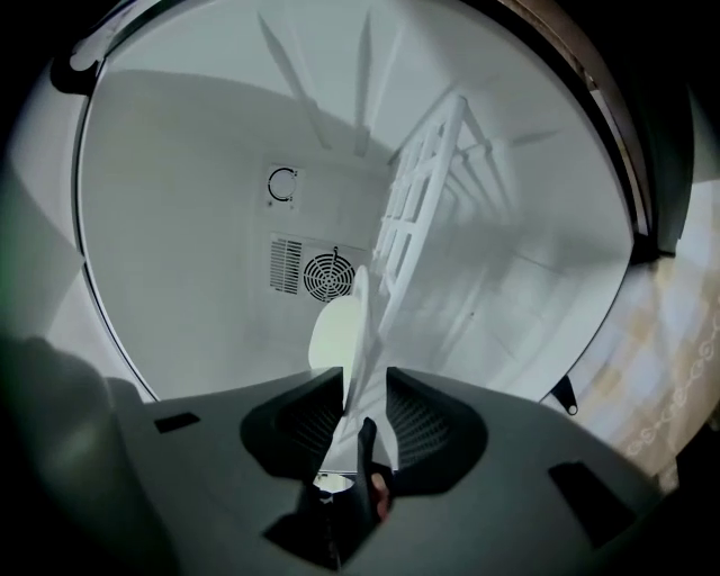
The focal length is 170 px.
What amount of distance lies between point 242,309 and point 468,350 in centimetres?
41.3

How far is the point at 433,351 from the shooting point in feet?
1.11

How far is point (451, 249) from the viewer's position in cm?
25.2

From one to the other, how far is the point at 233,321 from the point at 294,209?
0.691 feet

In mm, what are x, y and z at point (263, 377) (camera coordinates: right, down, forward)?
(-176, 165, 264)

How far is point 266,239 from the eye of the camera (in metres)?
0.23

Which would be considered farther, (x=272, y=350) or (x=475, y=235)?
(x=272, y=350)

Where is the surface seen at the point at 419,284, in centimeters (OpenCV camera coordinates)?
(9.8, -0.5, 27.8)

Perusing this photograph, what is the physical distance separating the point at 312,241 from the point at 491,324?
0.31 metres

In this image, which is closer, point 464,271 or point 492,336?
point 492,336

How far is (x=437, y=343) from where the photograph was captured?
0.33 meters

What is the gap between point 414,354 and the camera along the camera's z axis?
347 mm

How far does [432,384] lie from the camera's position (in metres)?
0.07

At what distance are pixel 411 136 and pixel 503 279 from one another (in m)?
0.24

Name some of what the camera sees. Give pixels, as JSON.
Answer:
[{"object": "plate", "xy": [339, 333]}]

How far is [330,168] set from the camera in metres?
0.19

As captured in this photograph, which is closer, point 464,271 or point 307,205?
point 307,205

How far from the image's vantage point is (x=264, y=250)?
237mm
